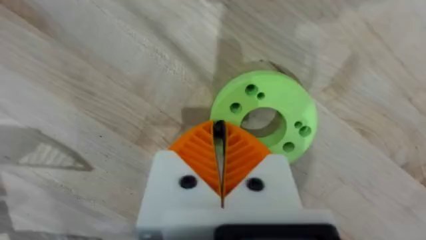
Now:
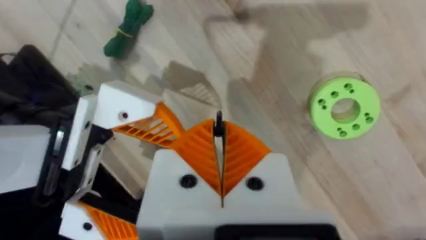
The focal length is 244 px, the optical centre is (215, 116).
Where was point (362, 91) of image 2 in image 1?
[277, 91]
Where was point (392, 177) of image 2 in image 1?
[370, 191]
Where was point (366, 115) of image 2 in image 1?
[298, 124]
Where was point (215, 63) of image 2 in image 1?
[44, 108]
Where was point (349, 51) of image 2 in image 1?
[238, 28]
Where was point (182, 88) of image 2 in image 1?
[19, 156]
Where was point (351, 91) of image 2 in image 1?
[260, 95]
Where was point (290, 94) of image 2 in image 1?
[177, 121]
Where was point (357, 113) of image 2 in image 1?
[284, 125]
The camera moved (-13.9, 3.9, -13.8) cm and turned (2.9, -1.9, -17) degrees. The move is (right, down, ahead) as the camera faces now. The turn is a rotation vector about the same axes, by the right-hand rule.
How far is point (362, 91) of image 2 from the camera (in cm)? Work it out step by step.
Match in image 1: (277, 91)
Lens distortion: small
Without the rotation = (277, 91) rotated by (-2.9, 1.9, 17) degrees = (288, 124)
Shift in x = 288 - 362 = -74 px
Pixels from centre = 288 - 215 = 73 px
Depth = (focal length * move right - pixels from centre * move ahead) / shift = (244 * (-13.9) - 73 * (-13.8)) / (-74) = (-3391.6 - (-1007.4)) / (-74) = -2384.2 / (-74) = 32.2 cm
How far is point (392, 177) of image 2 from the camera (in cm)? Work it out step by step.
Match in image 1: (370, 191)
Lens distortion: small
Without the rotation = (370, 191) rotated by (-2.9, 1.9, 17) degrees = (353, 252)
Shift in y = 252 - 177 = 75 px
Pixels from centre = 252 - 116 = 136 px
Depth = (focal length * move down - pixels from centre * move ahead) / shift = (244 * 3.9 - 136 * (-13.8)) / 75 = (951.6 - (-1876.8)) / 75 = 2828.4 / 75 = 37.7 cm
